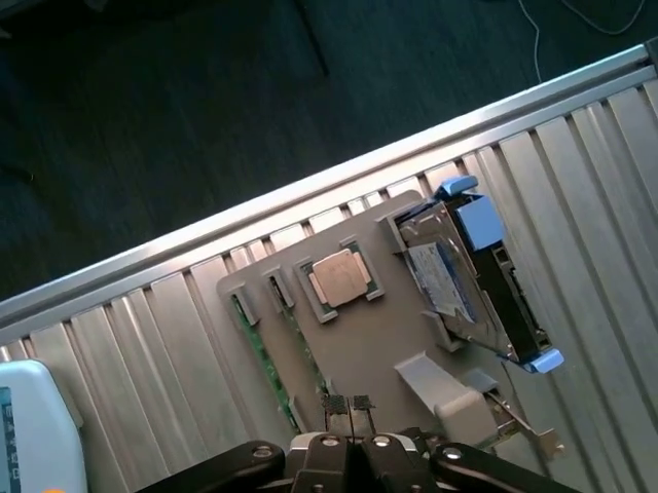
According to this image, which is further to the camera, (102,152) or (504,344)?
(102,152)

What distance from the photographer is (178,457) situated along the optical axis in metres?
0.369

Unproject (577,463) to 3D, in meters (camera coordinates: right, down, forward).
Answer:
(0.238, 0.203, 0.382)

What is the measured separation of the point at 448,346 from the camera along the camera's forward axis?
1.103ft

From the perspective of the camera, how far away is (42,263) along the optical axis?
46.36 inches

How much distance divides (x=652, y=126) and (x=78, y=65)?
1.445 metres

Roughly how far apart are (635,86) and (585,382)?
30.0 cm

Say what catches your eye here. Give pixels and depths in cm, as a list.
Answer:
- grey holder (370, 339): 37.2 cm

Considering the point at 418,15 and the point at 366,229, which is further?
the point at 418,15

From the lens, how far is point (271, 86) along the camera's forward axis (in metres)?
1.251

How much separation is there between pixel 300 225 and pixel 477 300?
19.2cm

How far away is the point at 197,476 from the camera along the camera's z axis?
0.288 feet

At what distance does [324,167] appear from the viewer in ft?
4.066

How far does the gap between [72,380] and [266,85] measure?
3.565 feet

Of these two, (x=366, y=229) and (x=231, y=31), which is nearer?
(x=366, y=229)

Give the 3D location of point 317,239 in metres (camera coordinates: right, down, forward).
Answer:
(-0.010, -0.011, 0.376)

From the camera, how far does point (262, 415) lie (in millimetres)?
372

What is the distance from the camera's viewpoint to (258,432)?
371 mm
